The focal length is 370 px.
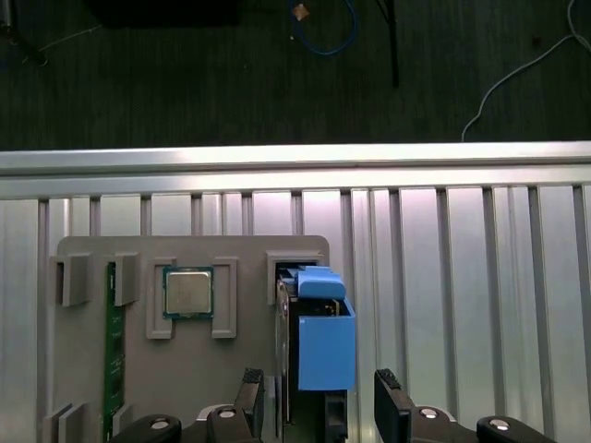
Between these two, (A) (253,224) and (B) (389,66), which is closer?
(A) (253,224)

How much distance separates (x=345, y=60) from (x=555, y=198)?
97.6 centimetres

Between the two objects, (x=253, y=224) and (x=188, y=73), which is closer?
(x=253, y=224)

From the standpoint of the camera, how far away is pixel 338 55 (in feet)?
3.743

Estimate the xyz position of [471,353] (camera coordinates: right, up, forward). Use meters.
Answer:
(0.142, -0.104, 0.292)

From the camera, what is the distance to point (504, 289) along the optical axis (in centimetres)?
29.6

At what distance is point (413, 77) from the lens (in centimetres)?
115.1

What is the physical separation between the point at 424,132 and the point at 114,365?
110.1 centimetres

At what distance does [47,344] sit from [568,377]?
1.350 ft

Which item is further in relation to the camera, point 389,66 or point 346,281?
point 389,66

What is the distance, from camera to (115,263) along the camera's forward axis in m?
0.253

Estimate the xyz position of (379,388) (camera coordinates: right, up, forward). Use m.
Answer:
(0.031, -0.060, 0.134)

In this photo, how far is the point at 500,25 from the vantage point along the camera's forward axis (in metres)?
1.183

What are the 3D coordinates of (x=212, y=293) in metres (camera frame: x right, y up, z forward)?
(-0.061, -0.050, 0.267)

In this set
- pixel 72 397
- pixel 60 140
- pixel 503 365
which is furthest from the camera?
pixel 60 140

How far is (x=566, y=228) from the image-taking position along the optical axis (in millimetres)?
302

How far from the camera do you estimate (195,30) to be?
1120 mm

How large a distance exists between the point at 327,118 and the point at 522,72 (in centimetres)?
66.5

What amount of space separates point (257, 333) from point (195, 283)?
6.0 cm

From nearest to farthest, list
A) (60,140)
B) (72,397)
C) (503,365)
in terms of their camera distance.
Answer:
1. (72,397)
2. (503,365)
3. (60,140)

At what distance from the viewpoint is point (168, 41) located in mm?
1113

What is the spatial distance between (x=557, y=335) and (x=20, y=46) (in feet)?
4.498

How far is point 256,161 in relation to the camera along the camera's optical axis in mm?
291
